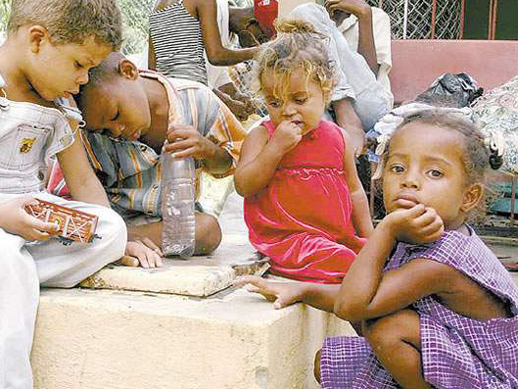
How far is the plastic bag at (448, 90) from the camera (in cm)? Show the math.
Endpoints: (421, 92), (480, 95)
Physical size: about 34.8 cm
Size in pixels = sqrt((480 - 421)^2 + (95 - 92)^2) = 59 px
Focal length: about 770 px
Distance from the camera = focal length * physical size / size in pixels = 770 * 34.8 / 59 = 454.2 cm
